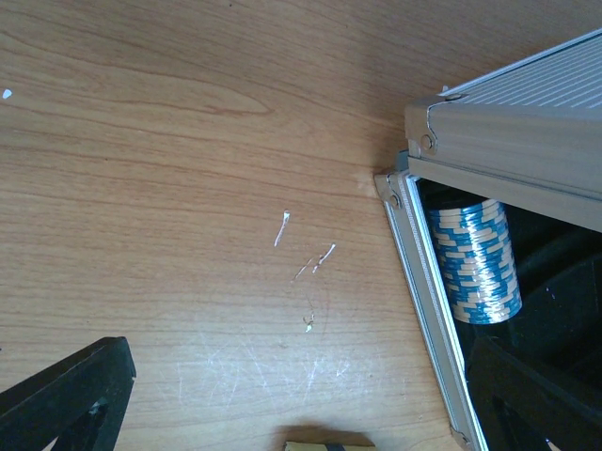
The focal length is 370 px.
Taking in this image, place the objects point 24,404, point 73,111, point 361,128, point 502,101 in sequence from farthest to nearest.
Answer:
1. point 361,128
2. point 73,111
3. point 502,101
4. point 24,404

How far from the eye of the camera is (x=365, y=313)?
0.22 meters

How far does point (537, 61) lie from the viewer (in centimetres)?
16.9

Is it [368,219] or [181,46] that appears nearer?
[181,46]

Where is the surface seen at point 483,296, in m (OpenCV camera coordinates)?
(0.097, 0.036, 0.191)

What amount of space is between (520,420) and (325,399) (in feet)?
0.51

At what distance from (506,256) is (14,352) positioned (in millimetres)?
236

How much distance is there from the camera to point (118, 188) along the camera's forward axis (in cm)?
16.2

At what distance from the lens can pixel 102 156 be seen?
0.519 ft

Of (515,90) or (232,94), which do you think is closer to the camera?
(515,90)

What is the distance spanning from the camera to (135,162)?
0.16 metres

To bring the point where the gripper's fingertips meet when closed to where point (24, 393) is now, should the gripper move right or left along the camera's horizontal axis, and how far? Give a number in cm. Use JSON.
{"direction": "left", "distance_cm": 4.8}

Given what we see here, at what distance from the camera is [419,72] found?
201 mm

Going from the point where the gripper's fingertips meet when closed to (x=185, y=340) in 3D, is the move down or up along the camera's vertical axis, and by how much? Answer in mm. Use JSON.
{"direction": "down", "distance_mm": 23}

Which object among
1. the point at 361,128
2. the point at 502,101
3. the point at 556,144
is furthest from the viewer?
the point at 361,128

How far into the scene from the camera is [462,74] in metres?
0.21

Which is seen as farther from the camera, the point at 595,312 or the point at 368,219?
the point at 595,312

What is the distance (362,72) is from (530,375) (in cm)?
16.3

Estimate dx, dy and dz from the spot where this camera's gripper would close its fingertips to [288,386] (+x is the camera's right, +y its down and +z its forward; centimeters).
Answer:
(-0.6, 5.6, 11.3)

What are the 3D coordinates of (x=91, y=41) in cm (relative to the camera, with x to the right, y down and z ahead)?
(-8.5, -7.6, 15.0)

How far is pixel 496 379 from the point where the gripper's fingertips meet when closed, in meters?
0.05

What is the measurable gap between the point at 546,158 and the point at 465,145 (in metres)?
0.03

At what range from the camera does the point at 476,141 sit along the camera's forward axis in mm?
128

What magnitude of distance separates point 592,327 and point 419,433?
0.529 ft

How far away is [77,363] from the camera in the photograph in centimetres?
7.5

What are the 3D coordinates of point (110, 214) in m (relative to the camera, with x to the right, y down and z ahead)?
(-0.083, -0.006, 0.163)

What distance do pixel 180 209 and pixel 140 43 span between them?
2.89 inches
